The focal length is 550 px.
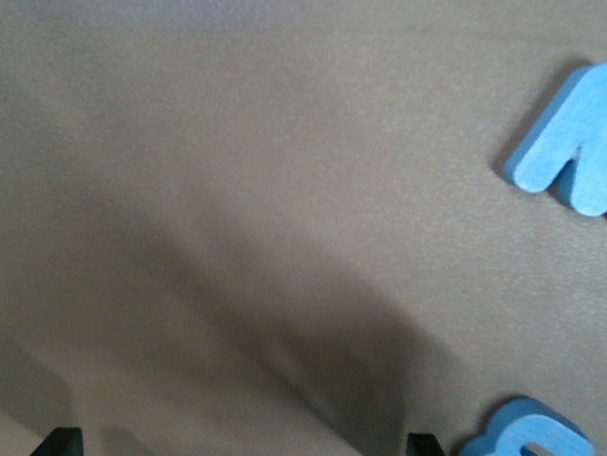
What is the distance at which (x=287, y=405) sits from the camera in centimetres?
14.9

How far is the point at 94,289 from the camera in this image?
14.1 cm

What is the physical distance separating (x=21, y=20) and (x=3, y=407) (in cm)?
10.4

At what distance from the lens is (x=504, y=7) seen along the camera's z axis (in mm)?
124

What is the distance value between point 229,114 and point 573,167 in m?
0.080

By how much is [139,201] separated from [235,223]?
2.5 centimetres

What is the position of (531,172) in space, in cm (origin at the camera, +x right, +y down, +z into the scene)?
(5.1, -1.2, 12.6)

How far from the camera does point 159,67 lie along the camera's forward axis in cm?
12.8

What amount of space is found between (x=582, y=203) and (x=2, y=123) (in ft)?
0.455

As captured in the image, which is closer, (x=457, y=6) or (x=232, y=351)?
(x=457, y=6)

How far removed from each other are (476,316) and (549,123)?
0.050m

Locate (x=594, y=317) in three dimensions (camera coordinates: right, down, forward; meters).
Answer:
(0.074, 0.023, 0.141)

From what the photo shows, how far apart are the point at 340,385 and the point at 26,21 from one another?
0.390 ft

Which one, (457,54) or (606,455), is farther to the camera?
(606,455)

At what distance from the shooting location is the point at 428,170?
0.436 ft

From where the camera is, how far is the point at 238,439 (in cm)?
15.1

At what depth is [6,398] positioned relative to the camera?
150mm

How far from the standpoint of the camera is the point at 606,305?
14.0 cm

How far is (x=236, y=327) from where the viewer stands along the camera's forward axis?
143mm

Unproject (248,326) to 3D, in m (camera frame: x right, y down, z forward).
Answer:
(-0.015, 0.026, 0.143)

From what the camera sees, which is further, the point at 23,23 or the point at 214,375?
the point at 214,375
